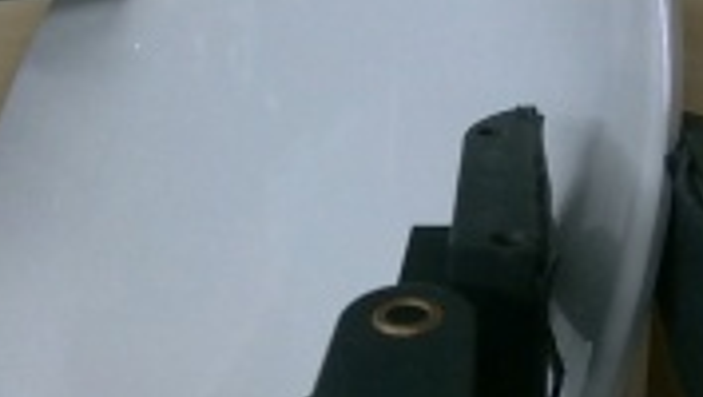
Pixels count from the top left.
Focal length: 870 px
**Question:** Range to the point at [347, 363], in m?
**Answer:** I'd estimate 0.067 m.

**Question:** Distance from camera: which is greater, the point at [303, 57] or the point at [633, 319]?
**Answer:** That would be the point at [303, 57].

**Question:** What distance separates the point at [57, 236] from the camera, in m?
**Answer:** It's 0.224 m away.

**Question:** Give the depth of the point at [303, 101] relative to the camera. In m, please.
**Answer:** It's roughly 0.194 m from the lens.

